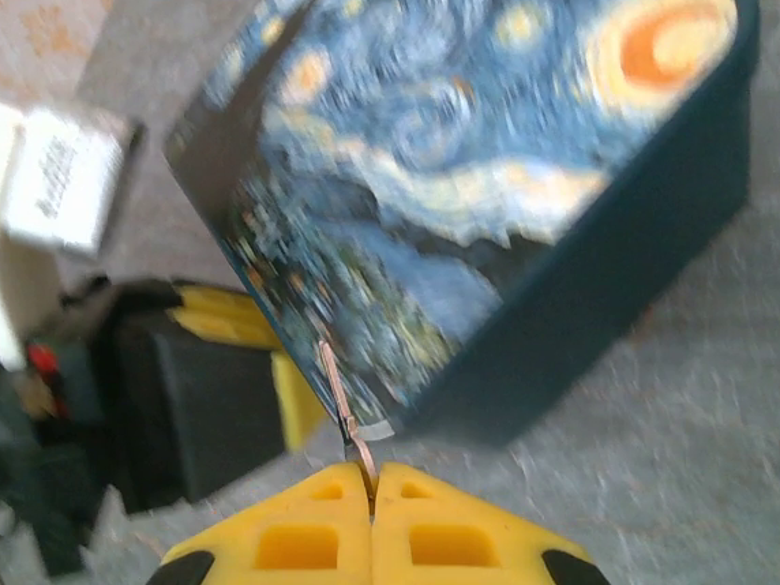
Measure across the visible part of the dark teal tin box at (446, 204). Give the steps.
Real size ≈ 18.3 cm
Edge pixels: (194, 204), (743, 204)
Size in pixels = 743 − 194 = 549 px
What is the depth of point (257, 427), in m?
0.167
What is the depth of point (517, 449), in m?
0.184
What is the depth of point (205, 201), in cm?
19.7
